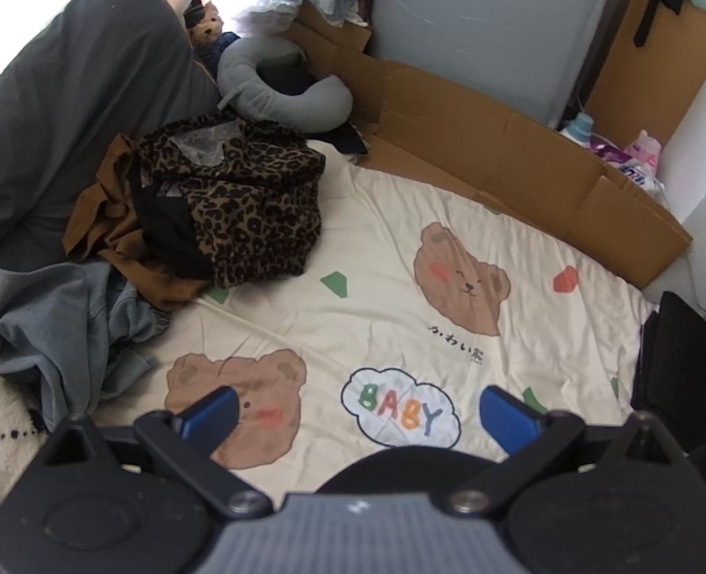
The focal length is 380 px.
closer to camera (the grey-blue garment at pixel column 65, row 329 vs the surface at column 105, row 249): grey-blue garment at pixel column 65, row 329
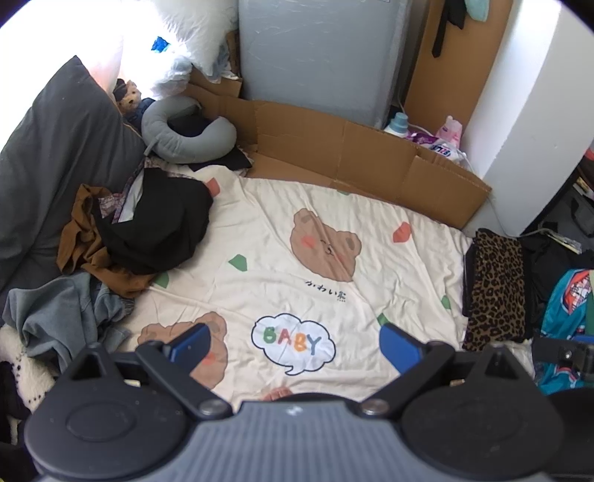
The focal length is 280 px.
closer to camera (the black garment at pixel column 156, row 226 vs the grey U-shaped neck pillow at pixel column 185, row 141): black garment
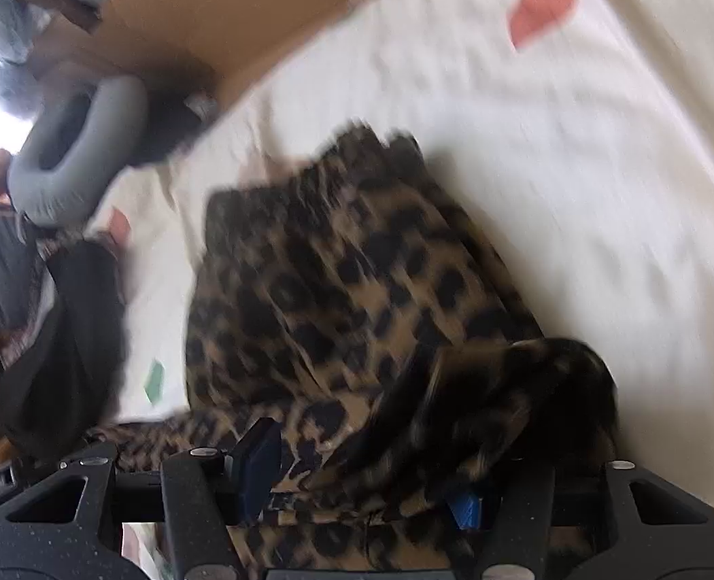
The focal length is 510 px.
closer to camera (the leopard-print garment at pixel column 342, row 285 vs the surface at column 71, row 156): leopard-print garment at pixel column 342, row 285
